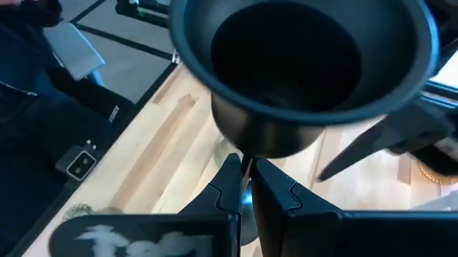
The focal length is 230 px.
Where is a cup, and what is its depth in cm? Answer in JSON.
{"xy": [303, 68], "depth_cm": 9.7}
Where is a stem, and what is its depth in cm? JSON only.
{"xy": [245, 165], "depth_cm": 9.5}
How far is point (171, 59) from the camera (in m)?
0.623
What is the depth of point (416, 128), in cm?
14.9
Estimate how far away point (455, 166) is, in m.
0.165
